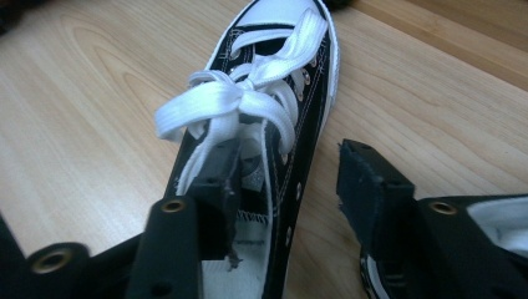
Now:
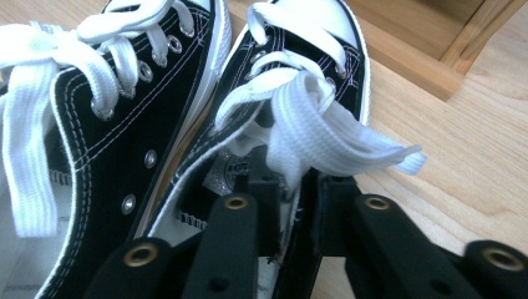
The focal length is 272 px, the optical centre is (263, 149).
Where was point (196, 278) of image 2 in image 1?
on the gripper
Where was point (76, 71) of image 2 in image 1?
[268, 122]
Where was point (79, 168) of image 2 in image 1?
[275, 213]
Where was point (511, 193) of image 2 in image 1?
out of view
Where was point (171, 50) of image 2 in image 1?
[305, 83]
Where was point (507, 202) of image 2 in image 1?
out of view
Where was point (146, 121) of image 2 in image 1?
[298, 157]
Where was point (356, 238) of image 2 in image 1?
on the gripper
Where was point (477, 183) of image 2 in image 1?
out of view
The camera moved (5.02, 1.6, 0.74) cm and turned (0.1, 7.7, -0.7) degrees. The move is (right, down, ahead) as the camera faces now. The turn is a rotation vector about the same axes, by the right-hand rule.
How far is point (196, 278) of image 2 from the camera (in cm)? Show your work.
Match in image 1: it moves with the camera, so can't triangulate
Depth ≈ 5.0 cm
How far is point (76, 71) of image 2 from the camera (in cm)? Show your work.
Match in image 1: (268, 122)
Lens distortion: small
Corrected for the turn = (268, 122) rotated by (-0.1, -7.7, 0.7) degrees = (232, 122)
Parallax in x = 232 - 76 = 156 px
Pixels from centre = 232 - 263 = -31 px
Depth = (focal length × move right - pixels from centre × move ahead) / parallax = (272 × 5.02 - (-31) × 0.74) / 156 = (1365.44 - (-22.94)) / 156 = 1388.38 / 156 = 8.9 cm
